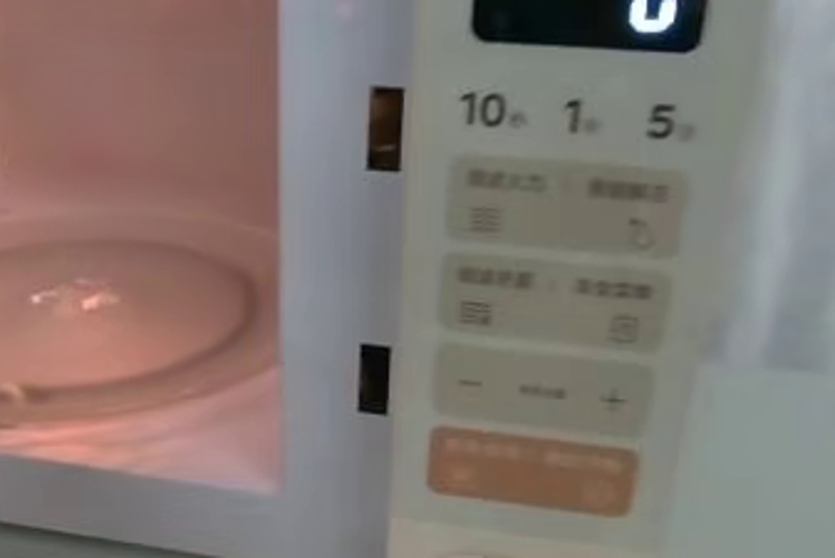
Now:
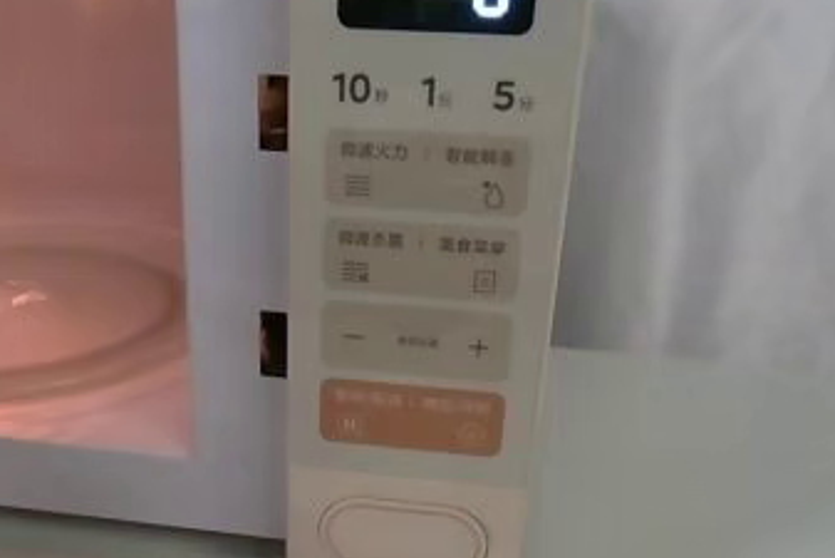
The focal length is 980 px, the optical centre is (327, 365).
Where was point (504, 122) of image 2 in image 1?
[659, 152]
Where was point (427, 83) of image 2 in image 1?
[571, 105]
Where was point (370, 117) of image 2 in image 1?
[503, 143]
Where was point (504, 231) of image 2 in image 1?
[651, 274]
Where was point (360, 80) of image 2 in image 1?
[493, 101]
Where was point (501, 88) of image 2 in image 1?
[658, 113]
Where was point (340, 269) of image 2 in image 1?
[459, 309]
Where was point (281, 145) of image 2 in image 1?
[391, 164]
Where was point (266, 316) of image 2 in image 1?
[366, 349]
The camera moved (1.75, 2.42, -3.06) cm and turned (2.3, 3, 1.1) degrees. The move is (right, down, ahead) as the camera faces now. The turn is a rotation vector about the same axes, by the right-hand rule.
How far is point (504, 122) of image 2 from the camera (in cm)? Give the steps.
In image 1: (659, 152)
Lens distortion: small
Corrected for the turn = (659, 152) rotated by (-2.3, -3, -1.1) degrees = (597, 190)
Parallax in x = 597 - 504 = 93 px
Pixels from centre = 597 - 327 = 270 px
Depth = (focal length * move right - pixels from centre * move ahead) / parallax = (980 * 1.75 - 270 * (-3.06)) / 93 = (1715 - (-826.2)) / 93 = 2541.2 / 93 = 27.3 cm
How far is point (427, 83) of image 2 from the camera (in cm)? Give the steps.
In image 1: (571, 105)
Lens distortion: small
Corrected for the turn = (571, 105) rotated by (-2.3, -3, -1.1) degrees = (511, 145)
Parallax in x = 511 - 427 = 84 px
Pixels from centre = 511 - 327 = 184 px
Depth = (focal length * move right - pixels from centre * move ahead) / parallax = (980 * 1.75 - 184 * (-3.06)) / 84 = (1715 - (-563.04)) / 84 = 2278.04 / 84 = 27.1 cm
